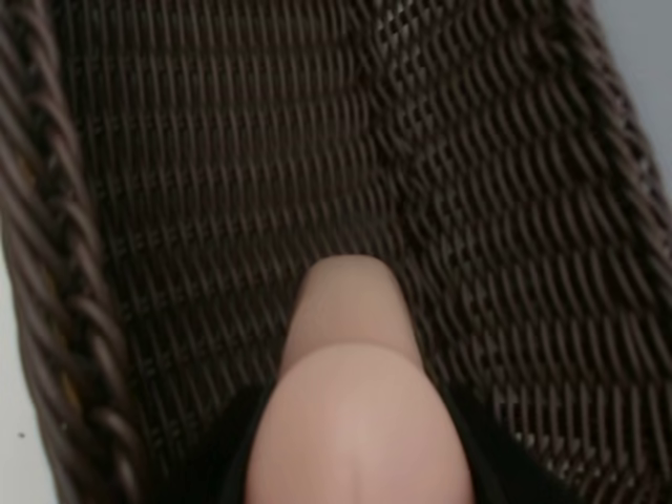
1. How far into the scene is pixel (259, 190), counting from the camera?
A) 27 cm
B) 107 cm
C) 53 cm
A
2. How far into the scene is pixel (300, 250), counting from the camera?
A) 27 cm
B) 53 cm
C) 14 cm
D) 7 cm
A
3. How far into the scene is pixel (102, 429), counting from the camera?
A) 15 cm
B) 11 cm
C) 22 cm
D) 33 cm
B
